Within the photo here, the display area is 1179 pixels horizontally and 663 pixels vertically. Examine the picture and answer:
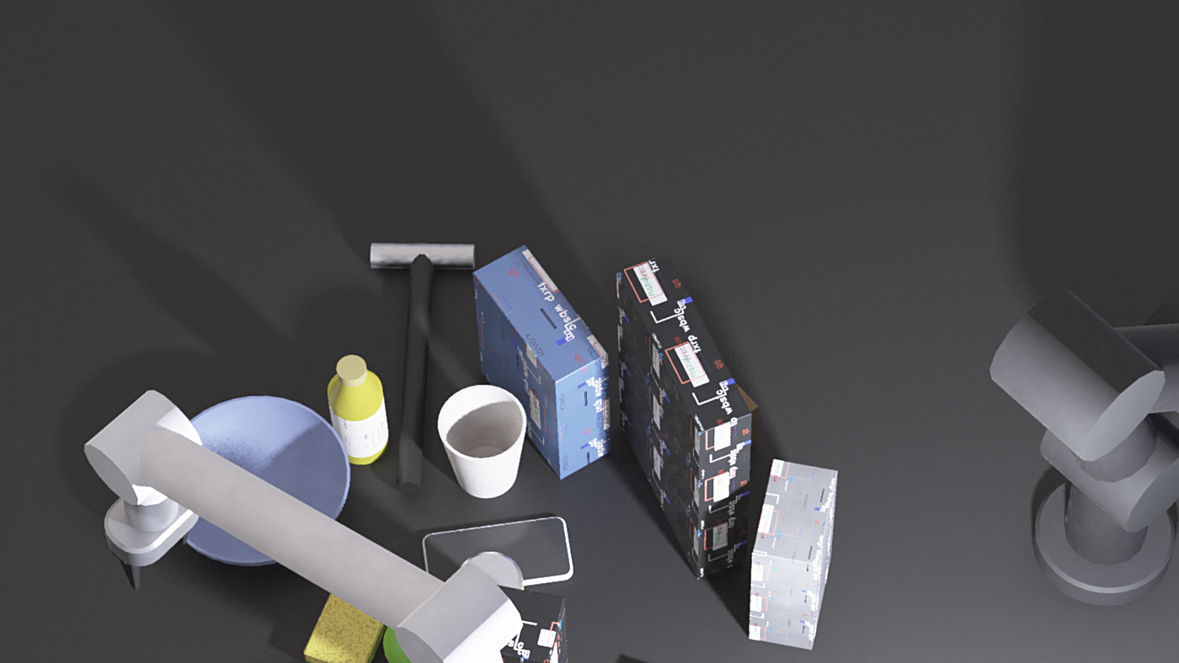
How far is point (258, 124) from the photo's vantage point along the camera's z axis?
3988mm

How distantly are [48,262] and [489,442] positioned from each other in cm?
53.6

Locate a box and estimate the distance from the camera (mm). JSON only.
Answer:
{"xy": [684, 416], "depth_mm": 3463}

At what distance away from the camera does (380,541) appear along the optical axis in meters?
3.71

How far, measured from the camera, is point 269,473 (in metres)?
3.75

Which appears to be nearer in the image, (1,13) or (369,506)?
(369,506)

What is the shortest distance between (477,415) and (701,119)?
47.7 cm

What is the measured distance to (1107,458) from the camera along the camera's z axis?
133.66 inches

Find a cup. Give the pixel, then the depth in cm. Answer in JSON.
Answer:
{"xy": [483, 438], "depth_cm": 375.0}

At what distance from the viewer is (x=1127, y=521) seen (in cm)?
348.0

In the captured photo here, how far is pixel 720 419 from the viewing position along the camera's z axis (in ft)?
11.27

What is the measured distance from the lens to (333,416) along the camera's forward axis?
145.48 inches

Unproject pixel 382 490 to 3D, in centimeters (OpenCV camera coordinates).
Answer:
(-21.4, 16.4, 373.9)

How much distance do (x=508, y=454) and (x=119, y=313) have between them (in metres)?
0.49

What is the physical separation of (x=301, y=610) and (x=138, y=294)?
429 mm

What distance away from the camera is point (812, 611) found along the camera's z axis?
11.682 ft

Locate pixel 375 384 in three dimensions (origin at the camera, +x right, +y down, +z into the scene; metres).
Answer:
(-0.218, 0.054, 3.673)

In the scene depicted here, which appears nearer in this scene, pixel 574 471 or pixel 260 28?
pixel 574 471

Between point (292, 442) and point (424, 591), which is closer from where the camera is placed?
point (424, 591)
